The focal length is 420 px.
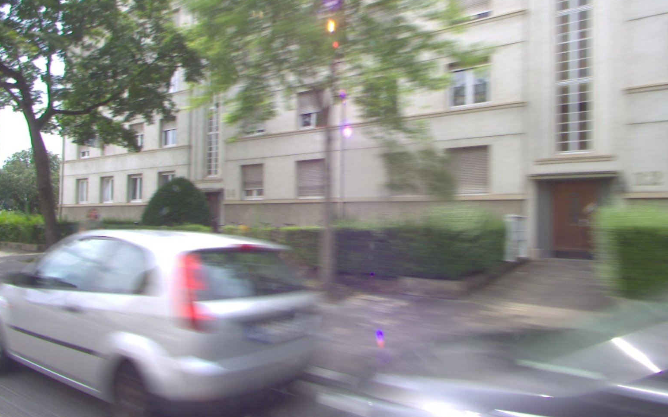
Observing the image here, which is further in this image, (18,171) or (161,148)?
(18,171)

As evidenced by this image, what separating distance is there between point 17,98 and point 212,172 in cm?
972

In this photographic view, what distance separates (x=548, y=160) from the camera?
44.0 ft

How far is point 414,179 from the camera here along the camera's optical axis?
16096 millimetres

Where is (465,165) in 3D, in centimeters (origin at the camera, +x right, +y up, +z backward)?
(478, 150, -1511)

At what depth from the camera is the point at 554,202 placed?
541 inches

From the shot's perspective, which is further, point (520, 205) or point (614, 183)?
point (520, 205)

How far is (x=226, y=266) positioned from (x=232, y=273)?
92 millimetres

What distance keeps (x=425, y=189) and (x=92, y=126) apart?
588 inches

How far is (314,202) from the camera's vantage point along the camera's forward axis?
1875 cm

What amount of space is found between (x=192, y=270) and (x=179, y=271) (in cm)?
10

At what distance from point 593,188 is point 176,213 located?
1433 cm

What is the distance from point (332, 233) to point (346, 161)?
969cm

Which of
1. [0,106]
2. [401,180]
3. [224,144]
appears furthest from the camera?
[224,144]

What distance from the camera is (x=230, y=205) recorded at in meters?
21.9

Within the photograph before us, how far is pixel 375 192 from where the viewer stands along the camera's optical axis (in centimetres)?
1693

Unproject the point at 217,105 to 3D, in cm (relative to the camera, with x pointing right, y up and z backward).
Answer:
(-231, 196, -857)

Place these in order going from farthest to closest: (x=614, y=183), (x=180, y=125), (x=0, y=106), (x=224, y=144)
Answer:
1. (x=180, y=125)
2. (x=224, y=144)
3. (x=0, y=106)
4. (x=614, y=183)

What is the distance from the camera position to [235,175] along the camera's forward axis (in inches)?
855

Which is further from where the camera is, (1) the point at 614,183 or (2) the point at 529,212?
(2) the point at 529,212

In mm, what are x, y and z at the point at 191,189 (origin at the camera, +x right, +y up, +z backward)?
(-5406, 717, -16553)

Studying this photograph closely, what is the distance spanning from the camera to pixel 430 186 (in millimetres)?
15687

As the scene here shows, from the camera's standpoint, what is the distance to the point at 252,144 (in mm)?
21071
